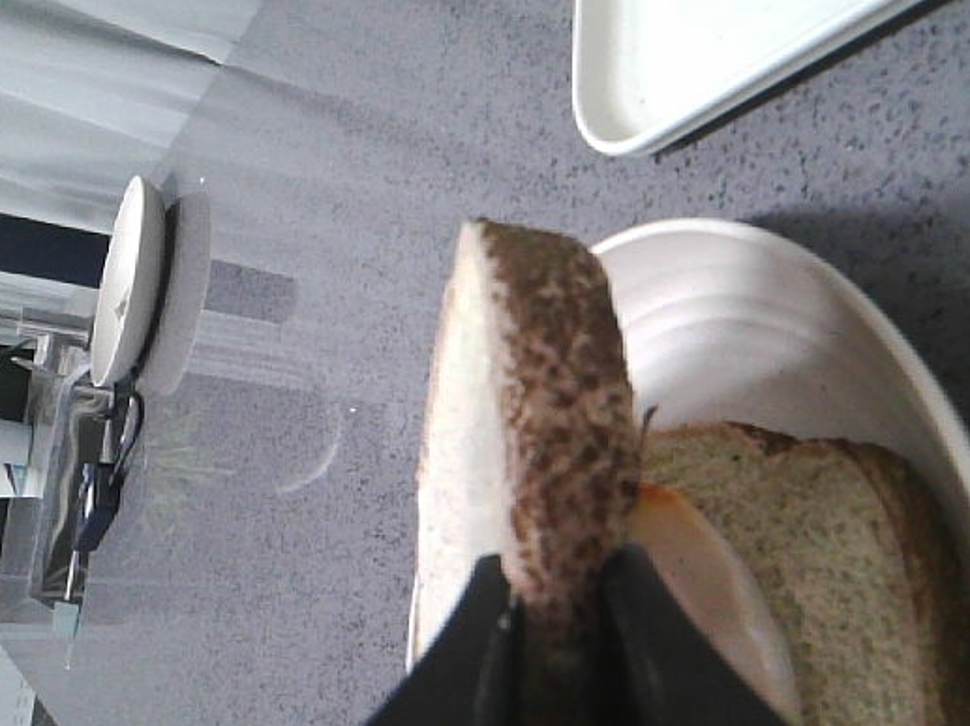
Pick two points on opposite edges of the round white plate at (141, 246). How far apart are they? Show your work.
Physical span ≈ 19.4 cm
Edges: (108, 384), (152, 186)
Span in pixels = √((152 - 108)² + (384 - 186)²) = 203 px
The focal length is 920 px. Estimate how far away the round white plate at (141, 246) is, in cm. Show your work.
Distance from the camera = focal length · physical span / span in pixels = 920 · 19.4 / 203 = 87.9 cm
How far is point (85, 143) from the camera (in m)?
1.001
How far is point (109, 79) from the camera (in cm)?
87.4
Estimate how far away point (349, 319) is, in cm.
44.3
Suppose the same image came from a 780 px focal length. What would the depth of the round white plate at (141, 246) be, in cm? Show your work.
Distance from the camera = focal length · physical span / span in pixels = 780 · 19.4 / 203 = 74.5 cm
